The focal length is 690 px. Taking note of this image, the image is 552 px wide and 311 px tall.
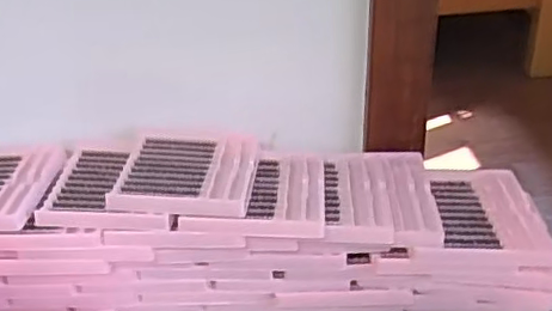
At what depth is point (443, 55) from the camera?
274.0 centimetres

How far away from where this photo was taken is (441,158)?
2159 millimetres

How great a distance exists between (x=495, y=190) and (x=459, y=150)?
1.492 m

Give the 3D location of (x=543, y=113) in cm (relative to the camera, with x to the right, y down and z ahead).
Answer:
(84.1, -13.2, 232.8)

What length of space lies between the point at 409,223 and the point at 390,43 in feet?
0.618

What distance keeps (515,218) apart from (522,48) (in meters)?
2.047

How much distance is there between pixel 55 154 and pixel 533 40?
2212 mm

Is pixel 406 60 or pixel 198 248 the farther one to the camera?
pixel 406 60

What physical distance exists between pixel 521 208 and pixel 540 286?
0.265ft

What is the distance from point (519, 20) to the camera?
2589 millimetres

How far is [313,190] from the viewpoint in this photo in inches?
26.85

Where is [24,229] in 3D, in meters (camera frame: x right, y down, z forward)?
(-0.241, 0.070, 0.637)

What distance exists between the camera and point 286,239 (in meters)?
0.644

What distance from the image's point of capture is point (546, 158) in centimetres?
214.6

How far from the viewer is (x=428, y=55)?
2.521 ft

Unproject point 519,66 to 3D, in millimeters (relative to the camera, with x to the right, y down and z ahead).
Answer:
(866, -318, 2628)

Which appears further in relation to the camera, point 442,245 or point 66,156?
point 66,156

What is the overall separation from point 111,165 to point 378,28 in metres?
0.316

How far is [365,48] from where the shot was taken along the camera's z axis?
2.476 ft

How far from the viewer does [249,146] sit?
735mm

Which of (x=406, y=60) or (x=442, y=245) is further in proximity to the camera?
(x=406, y=60)
